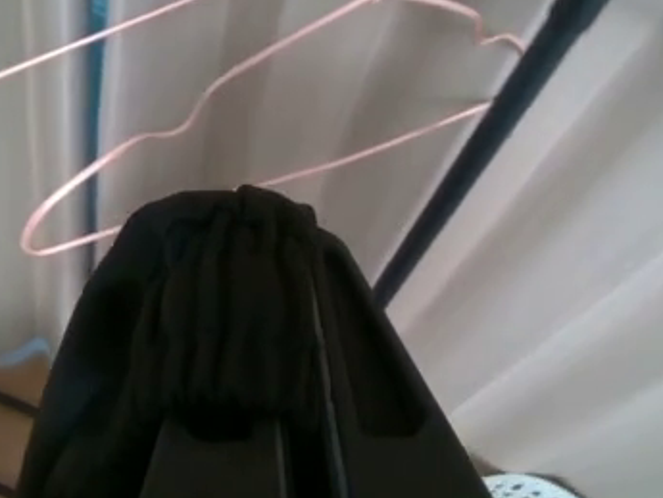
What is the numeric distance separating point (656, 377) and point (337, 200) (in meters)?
0.451

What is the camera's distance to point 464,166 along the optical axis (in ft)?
1.369

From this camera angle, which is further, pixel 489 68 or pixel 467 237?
pixel 467 237

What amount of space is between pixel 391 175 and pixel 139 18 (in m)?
0.306

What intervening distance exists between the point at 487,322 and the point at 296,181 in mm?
314

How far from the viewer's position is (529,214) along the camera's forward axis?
72.9cm

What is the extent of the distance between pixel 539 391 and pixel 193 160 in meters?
0.606

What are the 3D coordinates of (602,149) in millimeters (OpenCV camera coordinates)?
(249, -93, 630)

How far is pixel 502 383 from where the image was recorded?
2.968 ft

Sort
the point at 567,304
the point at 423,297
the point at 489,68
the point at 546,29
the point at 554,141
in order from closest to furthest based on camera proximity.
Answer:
the point at 546,29, the point at 489,68, the point at 554,141, the point at 567,304, the point at 423,297

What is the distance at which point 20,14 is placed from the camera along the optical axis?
2.191ft

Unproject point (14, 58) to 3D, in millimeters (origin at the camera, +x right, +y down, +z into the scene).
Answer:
(-384, -233, 715)

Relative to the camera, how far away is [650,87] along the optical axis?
575mm

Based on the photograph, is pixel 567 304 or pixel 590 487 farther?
pixel 590 487

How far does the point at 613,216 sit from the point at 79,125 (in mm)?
599

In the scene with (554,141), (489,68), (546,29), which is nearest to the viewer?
(546,29)

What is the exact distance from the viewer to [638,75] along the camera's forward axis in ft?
1.879

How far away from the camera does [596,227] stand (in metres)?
0.683

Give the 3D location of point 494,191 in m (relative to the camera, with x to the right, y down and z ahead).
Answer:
(0.174, -0.062, 0.720)

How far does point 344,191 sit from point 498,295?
23.3 centimetres

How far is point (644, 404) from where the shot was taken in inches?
34.27

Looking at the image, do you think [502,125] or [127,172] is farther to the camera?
[127,172]

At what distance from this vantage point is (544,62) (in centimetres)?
35.3
